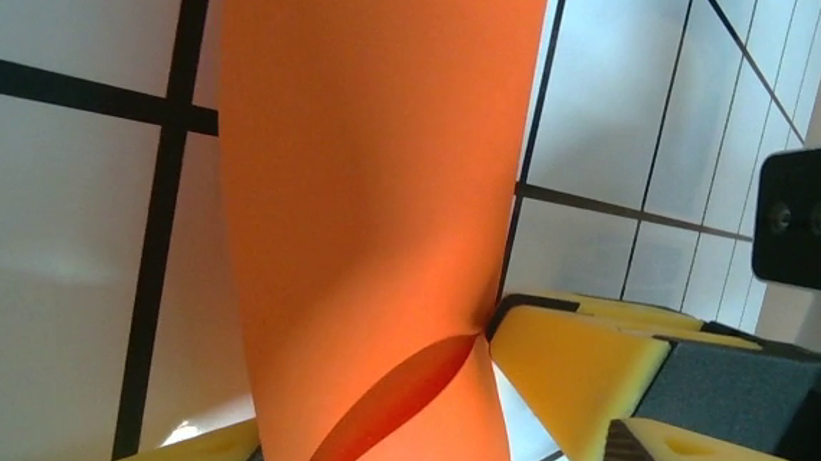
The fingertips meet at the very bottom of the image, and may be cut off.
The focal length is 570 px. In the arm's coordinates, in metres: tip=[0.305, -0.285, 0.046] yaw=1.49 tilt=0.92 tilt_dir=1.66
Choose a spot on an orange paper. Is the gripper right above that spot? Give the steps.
Orange paper: at (384, 9)
Where the gripper would land: (353, 391)
Offset right in the image ≈ 0.014 m
Offset up in the image ≈ 0.068 m
Image right, in the arm's axes = (cos(yaw), sin(yaw)) = (cos(1.49), sin(1.49)) = (0.081, 0.997)
Image up, in the arm's axes = (-sin(yaw), cos(yaw)) = (-0.997, 0.081)
Move = offset right × image right + offset up × image up = 0.014 × (0.081, 0.997) + 0.068 × (-0.997, 0.081) = (-0.067, 0.019) m
Goal = tip + move = (0.305, -0.285) + (-0.067, 0.019) = (0.238, -0.266) m
Distance to move = √((-0.067)² + 0.019²) = 0.070 m
Lined up (within 0.02 m)? 0.070 ≥ 0.02, so no
